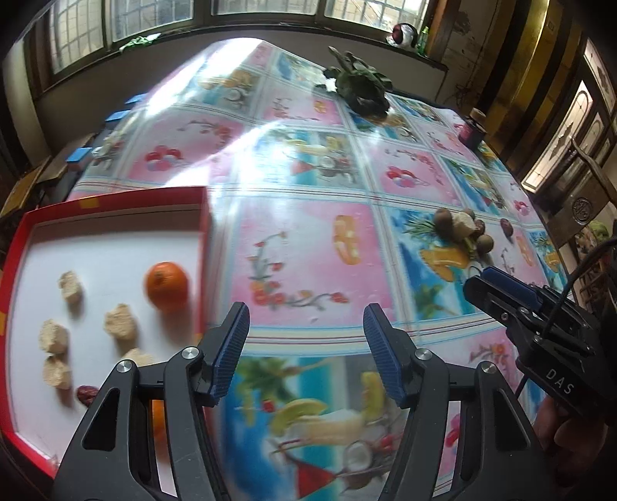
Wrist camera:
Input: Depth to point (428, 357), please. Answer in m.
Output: 0.071 m
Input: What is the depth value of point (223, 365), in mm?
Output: 76 mm
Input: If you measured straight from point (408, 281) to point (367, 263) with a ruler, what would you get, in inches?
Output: 1.7 in
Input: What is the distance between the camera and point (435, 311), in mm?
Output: 185 mm
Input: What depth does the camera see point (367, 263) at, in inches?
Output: 8.0 in
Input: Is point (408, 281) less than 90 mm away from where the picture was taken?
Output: no
